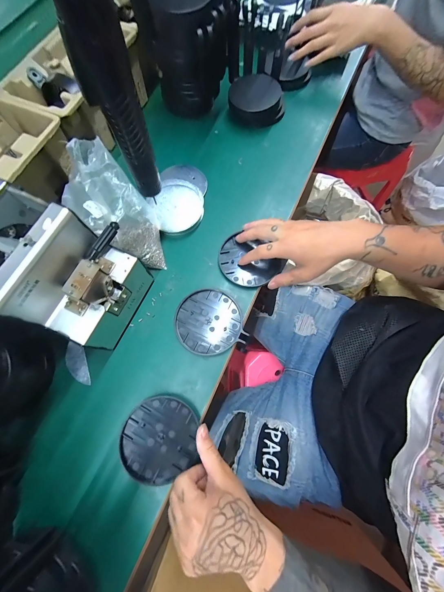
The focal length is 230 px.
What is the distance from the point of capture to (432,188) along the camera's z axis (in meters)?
0.945

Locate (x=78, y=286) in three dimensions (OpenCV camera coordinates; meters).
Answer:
(-0.162, -0.011, 0.262)

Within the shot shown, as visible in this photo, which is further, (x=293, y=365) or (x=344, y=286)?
(x=344, y=286)

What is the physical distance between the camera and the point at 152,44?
0.375 m

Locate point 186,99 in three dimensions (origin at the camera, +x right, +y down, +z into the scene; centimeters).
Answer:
(-6.7, -37.5, 44.2)

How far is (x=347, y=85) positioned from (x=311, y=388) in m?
0.669

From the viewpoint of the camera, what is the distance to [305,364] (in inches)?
17.92

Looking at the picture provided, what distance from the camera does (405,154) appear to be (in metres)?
0.754

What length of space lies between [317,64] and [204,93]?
26.2 centimetres

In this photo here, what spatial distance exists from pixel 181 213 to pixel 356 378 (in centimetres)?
39.0

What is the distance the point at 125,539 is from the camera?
325 millimetres

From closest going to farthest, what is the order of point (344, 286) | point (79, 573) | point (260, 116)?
point (79, 573)
point (260, 116)
point (344, 286)

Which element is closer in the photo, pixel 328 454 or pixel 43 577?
pixel 43 577

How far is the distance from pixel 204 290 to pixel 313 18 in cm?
55.7

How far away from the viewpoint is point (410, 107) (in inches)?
23.62

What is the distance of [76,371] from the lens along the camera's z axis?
33.4cm

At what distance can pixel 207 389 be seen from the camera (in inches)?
12.94

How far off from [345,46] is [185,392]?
2.355 feet

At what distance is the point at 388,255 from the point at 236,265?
209 millimetres

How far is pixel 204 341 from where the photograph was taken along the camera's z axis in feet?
1.125

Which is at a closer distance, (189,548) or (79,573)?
(189,548)

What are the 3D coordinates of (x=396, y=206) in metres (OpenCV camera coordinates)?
(0.827, -0.426, 1.101)

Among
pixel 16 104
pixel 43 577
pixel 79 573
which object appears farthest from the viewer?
pixel 16 104
